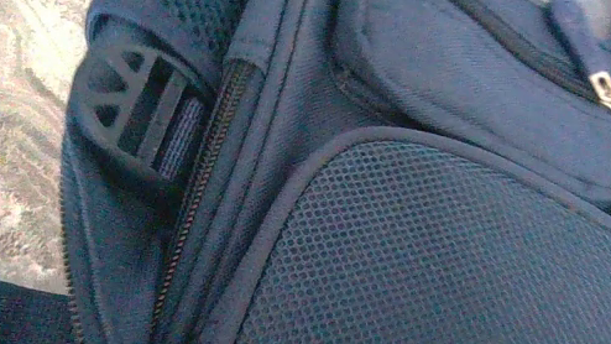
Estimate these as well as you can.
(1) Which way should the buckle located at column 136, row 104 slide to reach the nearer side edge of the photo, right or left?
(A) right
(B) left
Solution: (B) left
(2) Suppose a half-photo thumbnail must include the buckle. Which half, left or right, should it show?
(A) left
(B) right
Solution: (A) left
